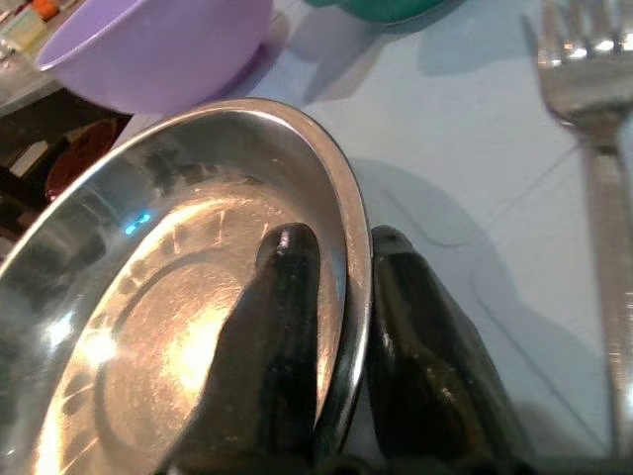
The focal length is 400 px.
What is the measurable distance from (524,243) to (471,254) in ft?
0.04

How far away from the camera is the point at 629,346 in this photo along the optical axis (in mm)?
72

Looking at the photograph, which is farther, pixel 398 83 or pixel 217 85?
pixel 217 85

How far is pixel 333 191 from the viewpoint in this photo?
10.1 cm

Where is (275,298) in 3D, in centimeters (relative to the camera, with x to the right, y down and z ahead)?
(-0.7, 1.1, 6.8)

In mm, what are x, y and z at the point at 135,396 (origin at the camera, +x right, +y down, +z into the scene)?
(-62, 56, 136)

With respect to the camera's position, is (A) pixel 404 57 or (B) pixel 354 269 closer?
(B) pixel 354 269

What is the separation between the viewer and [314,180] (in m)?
0.12

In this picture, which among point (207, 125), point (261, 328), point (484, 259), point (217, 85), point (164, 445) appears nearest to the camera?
point (261, 328)

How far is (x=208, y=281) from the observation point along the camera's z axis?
0.15m

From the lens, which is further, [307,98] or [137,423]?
[307,98]

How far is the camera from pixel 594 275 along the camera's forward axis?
8.2cm

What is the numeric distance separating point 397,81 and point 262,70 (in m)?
0.10

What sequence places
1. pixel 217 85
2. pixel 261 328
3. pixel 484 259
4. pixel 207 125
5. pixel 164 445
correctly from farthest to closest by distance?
pixel 217 85
pixel 207 125
pixel 164 445
pixel 484 259
pixel 261 328

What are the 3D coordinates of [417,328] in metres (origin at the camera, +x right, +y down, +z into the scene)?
(0.017, 0.016, 0.067)

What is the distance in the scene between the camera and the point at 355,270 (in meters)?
0.08

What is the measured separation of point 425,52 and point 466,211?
3.13 inches

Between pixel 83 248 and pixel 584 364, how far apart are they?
0.585 feet

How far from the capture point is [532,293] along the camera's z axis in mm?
87

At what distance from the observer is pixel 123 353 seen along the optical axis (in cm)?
15.0

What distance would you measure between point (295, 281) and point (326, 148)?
1.96 inches

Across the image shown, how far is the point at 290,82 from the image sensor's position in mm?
191

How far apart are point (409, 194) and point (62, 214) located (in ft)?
0.47
